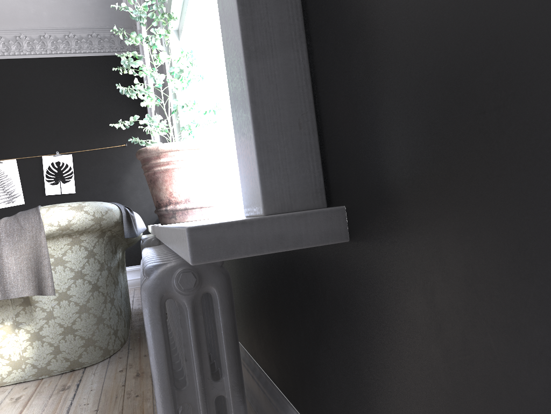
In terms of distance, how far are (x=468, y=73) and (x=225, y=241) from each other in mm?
470

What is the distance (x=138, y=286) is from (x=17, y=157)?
2.52 m

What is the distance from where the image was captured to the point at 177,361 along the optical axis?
1554mm

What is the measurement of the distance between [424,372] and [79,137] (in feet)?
23.7

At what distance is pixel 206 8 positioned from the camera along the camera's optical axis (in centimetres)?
260

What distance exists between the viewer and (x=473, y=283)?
57 cm

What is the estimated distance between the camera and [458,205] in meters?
0.57

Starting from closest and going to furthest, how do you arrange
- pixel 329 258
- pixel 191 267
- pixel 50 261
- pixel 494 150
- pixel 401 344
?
pixel 494 150 → pixel 401 344 → pixel 329 258 → pixel 191 267 → pixel 50 261

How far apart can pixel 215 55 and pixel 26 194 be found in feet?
17.6

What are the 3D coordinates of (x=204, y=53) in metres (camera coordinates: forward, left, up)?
(2.59, 0.39, 0.88)

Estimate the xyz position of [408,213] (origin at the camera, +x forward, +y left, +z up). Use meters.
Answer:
(0.69, -0.19, 0.00)

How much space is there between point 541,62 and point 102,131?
7379 mm

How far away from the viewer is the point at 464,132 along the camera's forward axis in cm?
55

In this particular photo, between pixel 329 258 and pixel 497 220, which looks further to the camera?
pixel 329 258

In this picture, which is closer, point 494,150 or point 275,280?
point 494,150

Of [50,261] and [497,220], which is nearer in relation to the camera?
[497,220]

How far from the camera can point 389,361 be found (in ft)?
2.63

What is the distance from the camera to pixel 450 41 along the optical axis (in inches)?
21.7

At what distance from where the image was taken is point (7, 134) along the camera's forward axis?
6.81 meters

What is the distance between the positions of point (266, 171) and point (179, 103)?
125cm

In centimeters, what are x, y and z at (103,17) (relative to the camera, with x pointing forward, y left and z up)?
(676, 244, 282)

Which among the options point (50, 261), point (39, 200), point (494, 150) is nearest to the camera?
point (494, 150)

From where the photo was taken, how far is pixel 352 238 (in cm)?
88
